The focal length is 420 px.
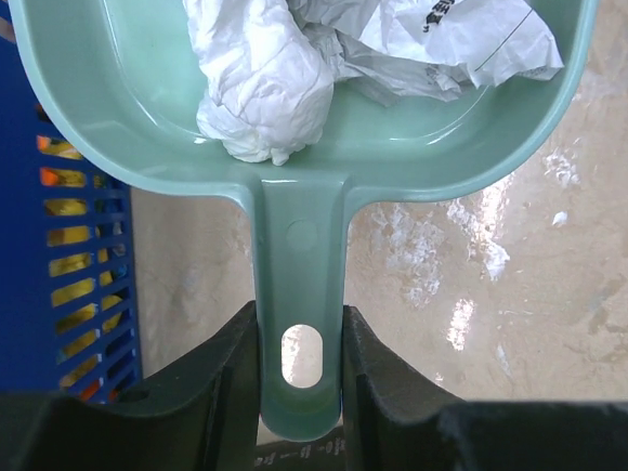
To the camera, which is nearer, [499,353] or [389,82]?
[389,82]

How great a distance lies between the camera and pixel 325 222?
11.6cm

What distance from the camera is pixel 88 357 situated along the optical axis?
246 mm

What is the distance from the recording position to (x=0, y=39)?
18.7 cm

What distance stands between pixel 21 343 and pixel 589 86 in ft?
1.126

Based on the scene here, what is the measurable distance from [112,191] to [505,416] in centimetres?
28.7

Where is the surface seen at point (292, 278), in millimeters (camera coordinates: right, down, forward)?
(-6, 12, 121)

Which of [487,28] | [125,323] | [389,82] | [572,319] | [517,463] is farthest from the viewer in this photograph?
[125,323]

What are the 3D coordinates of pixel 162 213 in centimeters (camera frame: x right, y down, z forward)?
(-10.8, -1.5, 30.4)

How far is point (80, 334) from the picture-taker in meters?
0.240

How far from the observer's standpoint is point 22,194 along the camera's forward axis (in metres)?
0.198

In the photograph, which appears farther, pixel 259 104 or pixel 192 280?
pixel 192 280

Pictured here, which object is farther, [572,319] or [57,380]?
[572,319]

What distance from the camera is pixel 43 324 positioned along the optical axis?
0.211 meters

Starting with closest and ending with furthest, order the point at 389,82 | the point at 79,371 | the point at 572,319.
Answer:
the point at 389,82 < the point at 79,371 < the point at 572,319

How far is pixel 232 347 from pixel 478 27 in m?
0.094

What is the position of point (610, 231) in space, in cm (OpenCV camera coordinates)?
(19.0, -0.3, 26.3)

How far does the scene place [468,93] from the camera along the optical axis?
125 mm

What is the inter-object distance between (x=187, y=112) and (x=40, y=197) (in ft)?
0.401

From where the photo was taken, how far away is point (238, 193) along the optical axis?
4.46 inches

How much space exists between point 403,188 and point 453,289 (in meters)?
0.191

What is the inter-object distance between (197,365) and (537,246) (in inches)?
9.80

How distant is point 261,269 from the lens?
0.392 ft
